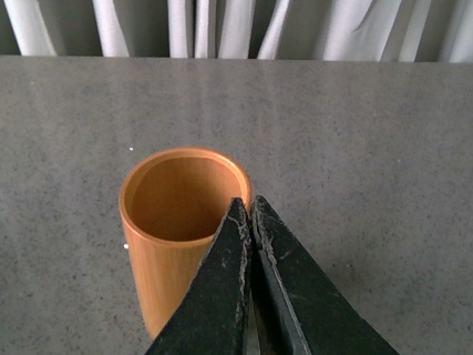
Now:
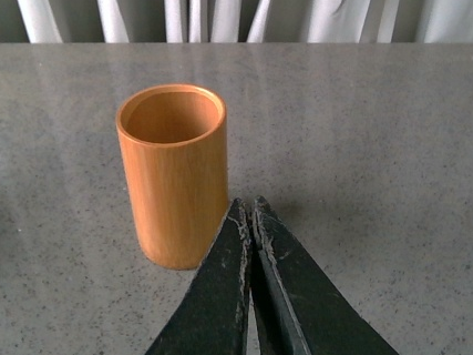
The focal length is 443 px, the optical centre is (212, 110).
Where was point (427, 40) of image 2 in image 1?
[453, 59]
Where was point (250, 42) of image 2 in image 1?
[262, 59]
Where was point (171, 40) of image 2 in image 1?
[175, 55]
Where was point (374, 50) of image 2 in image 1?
[397, 71]
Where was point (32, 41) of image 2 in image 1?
[23, 54]
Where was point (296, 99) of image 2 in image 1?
[314, 131]
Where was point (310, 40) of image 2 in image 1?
[327, 57]
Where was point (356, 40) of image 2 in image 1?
[376, 58]
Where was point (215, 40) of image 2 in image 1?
[223, 56]
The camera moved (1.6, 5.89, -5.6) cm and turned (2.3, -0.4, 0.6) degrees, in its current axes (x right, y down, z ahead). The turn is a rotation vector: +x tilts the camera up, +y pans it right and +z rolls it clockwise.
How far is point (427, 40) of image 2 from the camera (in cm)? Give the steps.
In image 1: (453, 59)
Lens distortion: small
Corrected for the turn = (453, 59) rotated by (-2.3, 0.4, -0.6) degrees = (456, 74)
Shift in y = 74 - 40 = 34 px
Pixels from centre = 74 - 110 = -36 px
Depth = (focal length * move down - pixels from centre * move ahead) / shift = (443 * 5.89 - (-36) * (-5.6)) / 34 = (2609.27 - 201.6) / 34 = 2407.67 / 34 = 70.8 cm
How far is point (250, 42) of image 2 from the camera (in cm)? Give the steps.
In image 1: (262, 59)
Lens distortion: small
Corrected for the turn = (262, 59) rotated by (-2.3, 0.4, -0.6) degrees = (264, 76)
Shift in y = 76 - 42 = 34 px
Pixels from centre = 76 - 110 = -34 px
Depth = (focal length * move down - pixels from centre * move ahead) / shift = (443 * 5.89 - (-34) * (-5.6)) / 34 = (2609.27 - 190.4) / 34 = 2418.87 / 34 = 71.1 cm
